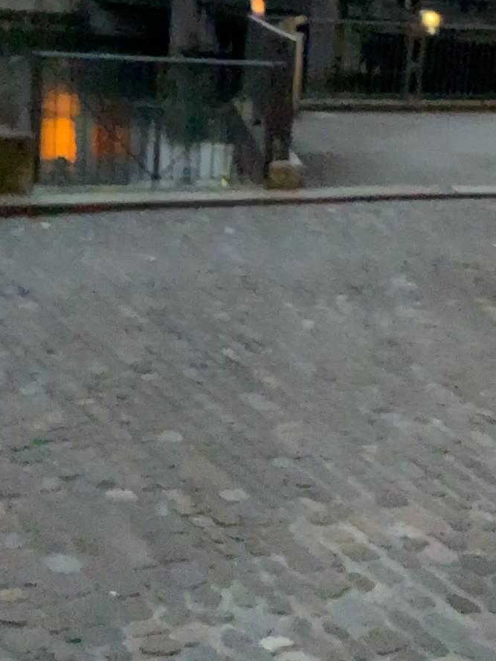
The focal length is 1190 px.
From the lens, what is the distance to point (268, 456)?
149 inches

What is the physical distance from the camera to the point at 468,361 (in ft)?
16.3

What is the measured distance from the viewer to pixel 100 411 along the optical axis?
4107 mm

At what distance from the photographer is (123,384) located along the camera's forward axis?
4.40 meters

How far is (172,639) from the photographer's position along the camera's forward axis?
8.67ft

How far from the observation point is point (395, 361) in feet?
16.1

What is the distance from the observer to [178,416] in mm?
4093

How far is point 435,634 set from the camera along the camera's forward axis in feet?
8.87
